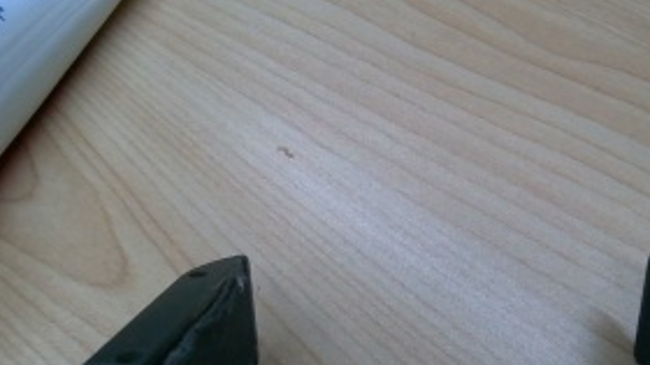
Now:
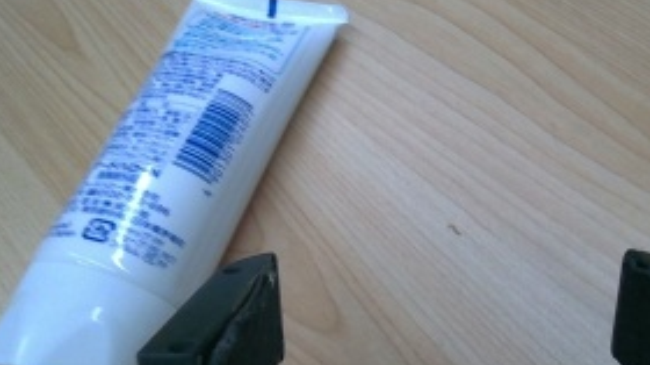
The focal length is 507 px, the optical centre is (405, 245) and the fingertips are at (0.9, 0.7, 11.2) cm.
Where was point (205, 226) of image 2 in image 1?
out of view
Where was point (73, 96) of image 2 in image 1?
out of view
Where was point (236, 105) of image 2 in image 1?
out of view
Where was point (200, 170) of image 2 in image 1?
out of view
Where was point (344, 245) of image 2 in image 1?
[143, 181]
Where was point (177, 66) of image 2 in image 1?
out of view
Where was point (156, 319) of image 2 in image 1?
out of view
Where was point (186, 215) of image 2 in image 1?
out of view
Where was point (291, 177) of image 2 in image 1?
[83, 111]
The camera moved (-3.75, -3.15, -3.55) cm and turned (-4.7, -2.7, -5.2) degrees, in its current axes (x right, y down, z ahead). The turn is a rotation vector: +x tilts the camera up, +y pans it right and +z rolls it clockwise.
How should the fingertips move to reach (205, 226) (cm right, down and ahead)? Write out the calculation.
Match in image 1: out of view, so can't triangulate
Depth by eye ~ 13.5 cm
Right of the camera = (x - centre x) * depth / focal length = (205 - 405) * 13.5 / 507 = -5.3 cm
Down from the camera = (y - centre y) * depth / focal length = (226 - 245) * 13.5 / 507 = -0.5 cm
Offset = (right, down, depth) - fingertips = (-5.3, -0.5, 13.5) - (0.9, 0.7, 11.2) = (-6.2, -1.2, 2.3) cm
Between the fingers? no
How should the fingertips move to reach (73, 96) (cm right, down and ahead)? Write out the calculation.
Match in image 1: out of view, so can't triangulate
Depth by eye ~ 18.6 cm
Right of the camera = (x - centre x) * depth / focal length = (73 - 405) * 18.6 / 507 = -12.2 cm
Down from the camera = (y - centre y) * depth / focal length = (96 - 245) * 18.6 / 507 = -5.5 cm
Offset = (right, down, depth) - fingertips = (-12.2, -5.5, 18.6) - (0.9, 0.7, 11.2) = (-13.1, -6.2, 7.4) cm
Between the fingers? no
